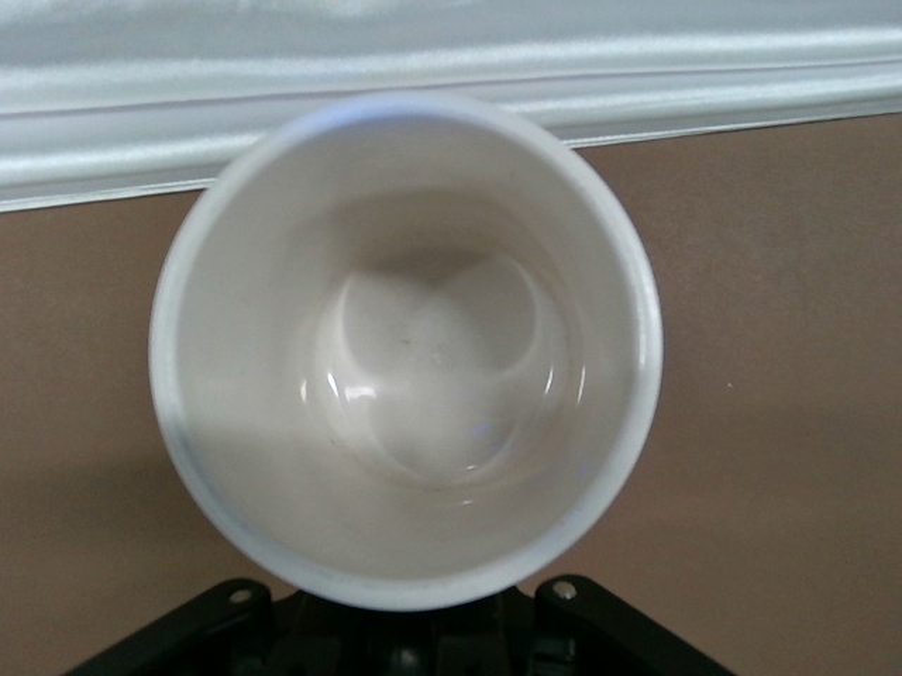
What would you say the width of the mug is in millimeters?
97 mm

Guess how far the mug is from the lens. Use millimeters.
191 mm

